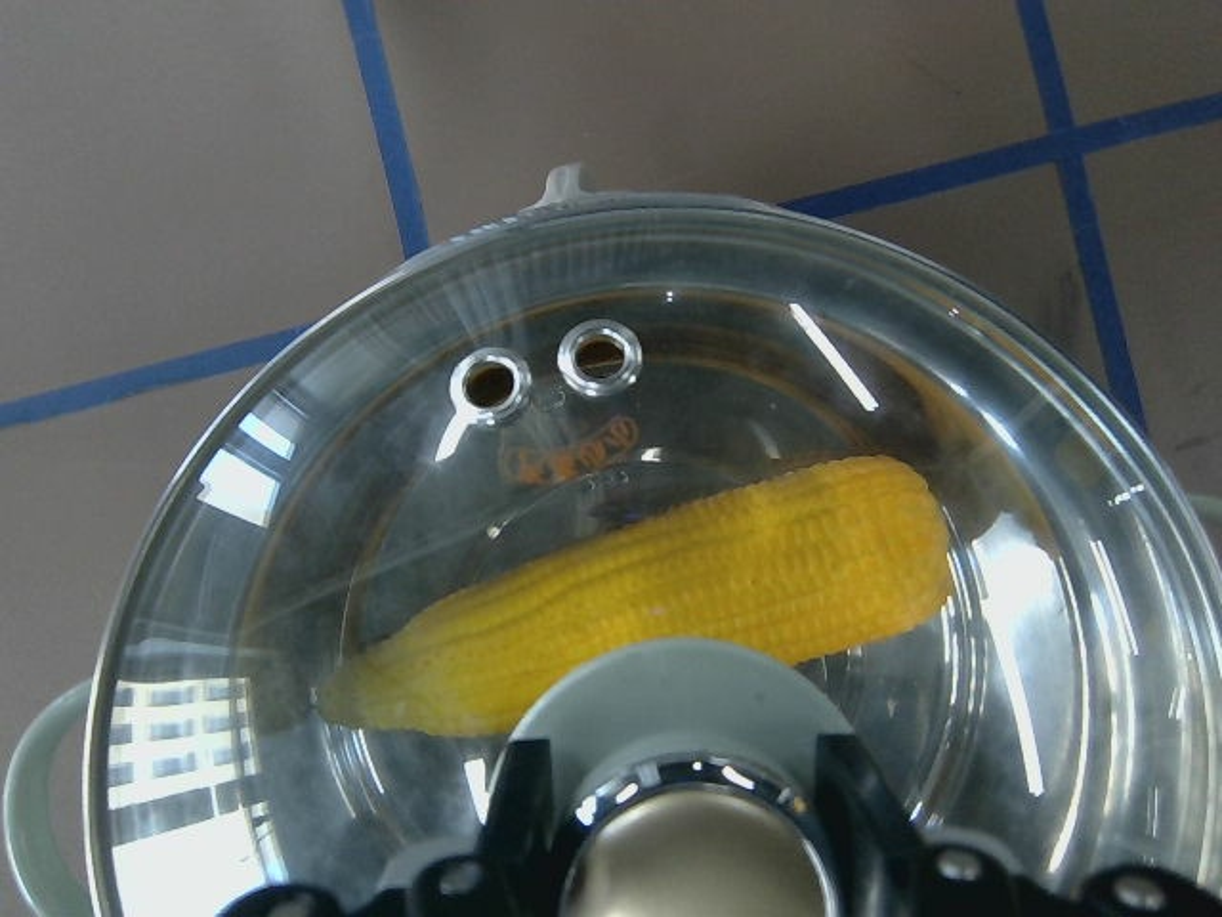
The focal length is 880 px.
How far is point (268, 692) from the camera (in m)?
0.214
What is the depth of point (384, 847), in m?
0.234
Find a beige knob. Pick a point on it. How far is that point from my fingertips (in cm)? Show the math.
Where the fingertips would meet: pixel (682, 784), depth: about 16.0 cm
Beige knob: pixel (699, 874), depth: about 12.4 cm
Forward = object depth - fingertip depth = 12.4 - 16.0 = -3.6 cm
Right of the fingertips: about 0.0 cm
Down from the fingertips: about -0.1 cm
Total distance = sqrt(forward^2 + right^2 + down^2) = sqrt((-3.6)^2 + 0.0^2 + (-0.1)^2) = 3.6 cm
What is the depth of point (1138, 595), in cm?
19.6
